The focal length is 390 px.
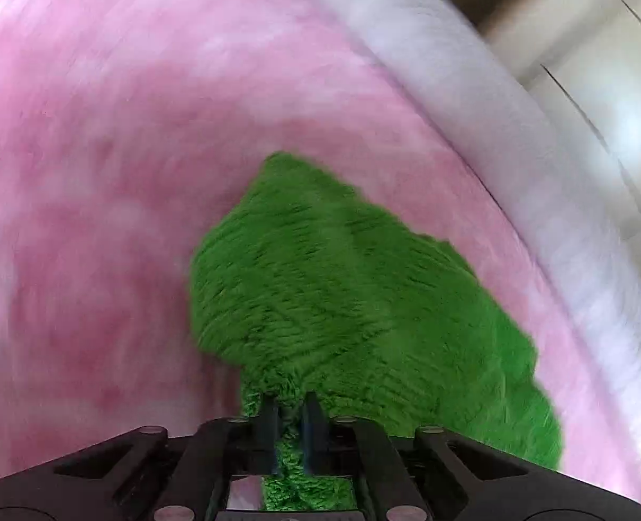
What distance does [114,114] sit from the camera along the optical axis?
211 millimetres

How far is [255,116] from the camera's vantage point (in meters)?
0.31

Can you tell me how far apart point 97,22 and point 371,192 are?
291 millimetres

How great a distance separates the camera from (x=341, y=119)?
1.321ft

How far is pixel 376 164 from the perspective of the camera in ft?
1.27

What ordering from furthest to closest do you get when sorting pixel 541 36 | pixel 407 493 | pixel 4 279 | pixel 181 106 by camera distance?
pixel 541 36 > pixel 181 106 > pixel 4 279 > pixel 407 493

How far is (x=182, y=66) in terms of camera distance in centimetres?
28.9

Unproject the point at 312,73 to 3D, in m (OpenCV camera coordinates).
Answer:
(-0.007, -0.226, 0.439)

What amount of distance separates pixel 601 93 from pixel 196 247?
5.865 feet

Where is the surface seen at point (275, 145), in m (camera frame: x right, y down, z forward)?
(-0.034, -0.090, 0.297)

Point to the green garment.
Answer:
[343,301]

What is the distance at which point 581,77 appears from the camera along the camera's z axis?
1.27 meters

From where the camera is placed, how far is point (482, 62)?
0.69 meters

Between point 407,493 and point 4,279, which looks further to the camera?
point 4,279

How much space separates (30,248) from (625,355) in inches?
29.58

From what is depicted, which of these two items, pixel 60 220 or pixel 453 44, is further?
pixel 453 44

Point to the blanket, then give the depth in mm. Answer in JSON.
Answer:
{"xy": [51, 257], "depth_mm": 142}

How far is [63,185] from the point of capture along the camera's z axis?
0.535 ft

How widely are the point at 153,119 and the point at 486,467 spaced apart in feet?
0.83
